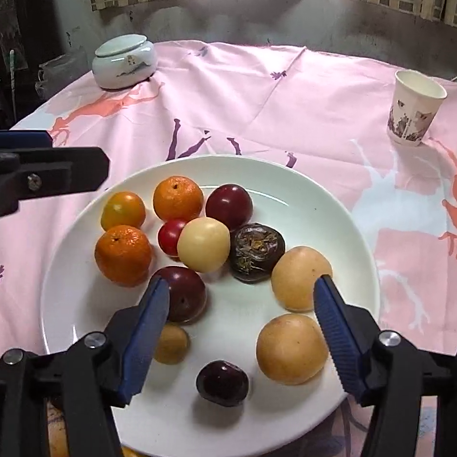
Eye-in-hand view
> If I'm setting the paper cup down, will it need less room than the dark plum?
No.
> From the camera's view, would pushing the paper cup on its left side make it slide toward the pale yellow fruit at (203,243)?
No.
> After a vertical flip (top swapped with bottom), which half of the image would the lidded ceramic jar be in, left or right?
Left.
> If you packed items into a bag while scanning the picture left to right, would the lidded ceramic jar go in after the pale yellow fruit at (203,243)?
No.
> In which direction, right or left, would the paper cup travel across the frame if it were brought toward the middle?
Left.
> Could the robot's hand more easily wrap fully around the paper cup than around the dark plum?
No.
